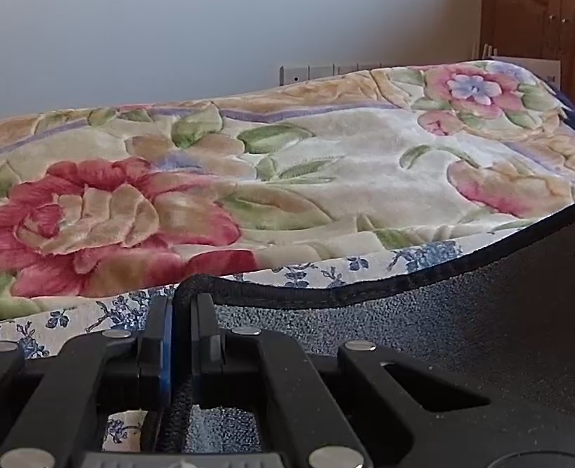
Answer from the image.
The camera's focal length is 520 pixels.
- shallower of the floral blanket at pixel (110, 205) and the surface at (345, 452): surface at (345, 452)
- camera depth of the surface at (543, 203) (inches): 20.3
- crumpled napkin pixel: can't see any crumpled napkin
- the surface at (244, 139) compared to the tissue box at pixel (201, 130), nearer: no tissue box visible
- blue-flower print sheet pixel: (102, 311)
